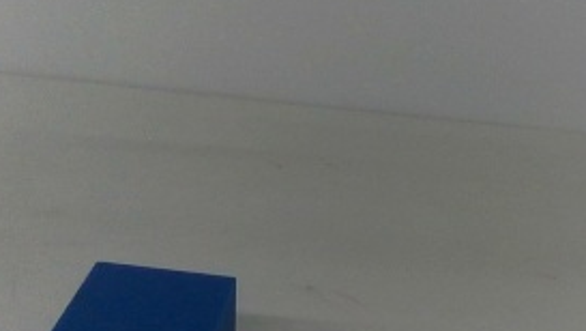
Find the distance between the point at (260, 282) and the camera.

Approximately 18 in

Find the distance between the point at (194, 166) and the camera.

Approximately 22 in

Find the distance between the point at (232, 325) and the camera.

Approximately 14 in

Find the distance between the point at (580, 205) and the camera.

Approximately 22 in

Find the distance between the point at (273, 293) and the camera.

Approximately 18 in

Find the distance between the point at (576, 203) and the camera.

Approximately 22 in

